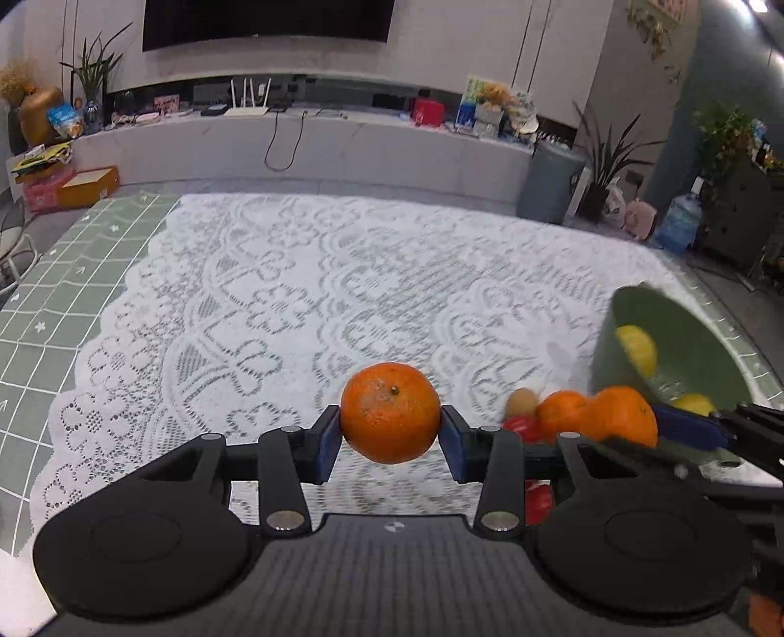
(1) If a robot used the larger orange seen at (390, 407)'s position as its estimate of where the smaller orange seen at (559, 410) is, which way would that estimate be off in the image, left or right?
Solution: Left.
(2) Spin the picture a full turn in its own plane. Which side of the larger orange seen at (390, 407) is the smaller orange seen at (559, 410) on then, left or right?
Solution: Right.
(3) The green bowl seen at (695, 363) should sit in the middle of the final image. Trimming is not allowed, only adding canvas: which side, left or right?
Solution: Right.
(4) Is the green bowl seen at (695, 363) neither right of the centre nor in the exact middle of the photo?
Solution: No.
